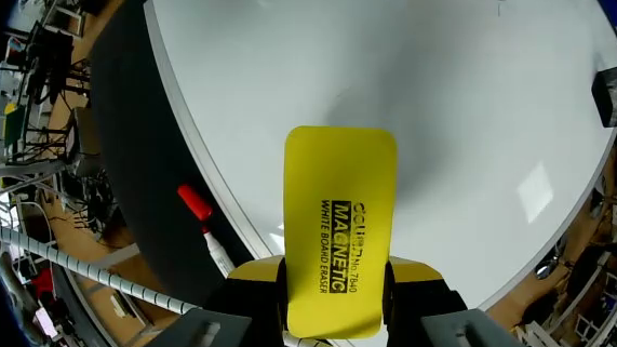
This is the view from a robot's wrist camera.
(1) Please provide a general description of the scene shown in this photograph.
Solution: A gripper at the bottom of the view holds a yellow object with dark printed lettering in front of a large, glossy white surface. A pen with a red cap and a white body lies on a black area to the left. Cluttered equipment, cables and a brown floor are visible around the edges, curved by the wide-angle lens.
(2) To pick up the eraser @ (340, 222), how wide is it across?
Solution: 4.5cm
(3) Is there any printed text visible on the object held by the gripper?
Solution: Yes, there is printed text.
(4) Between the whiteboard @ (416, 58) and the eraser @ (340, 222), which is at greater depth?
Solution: The whiteboard
